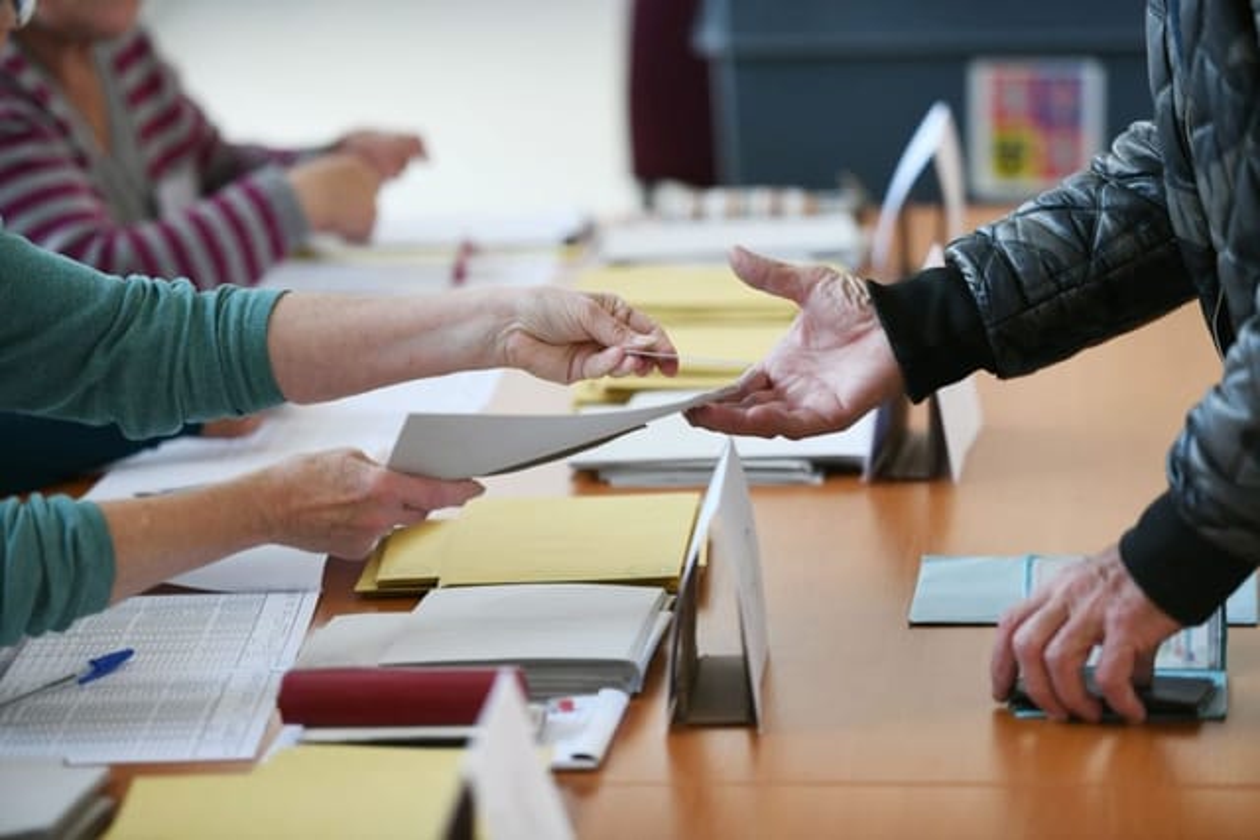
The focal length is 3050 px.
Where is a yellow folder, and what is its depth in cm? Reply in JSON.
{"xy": [546, 543], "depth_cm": 221.9}
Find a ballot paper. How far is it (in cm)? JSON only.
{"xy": [516, 437], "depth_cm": 207.7}
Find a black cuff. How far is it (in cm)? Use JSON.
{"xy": [932, 329], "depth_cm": 219.6}
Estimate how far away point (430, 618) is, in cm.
209.4
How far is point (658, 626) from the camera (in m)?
2.079
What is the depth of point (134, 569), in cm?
198.4
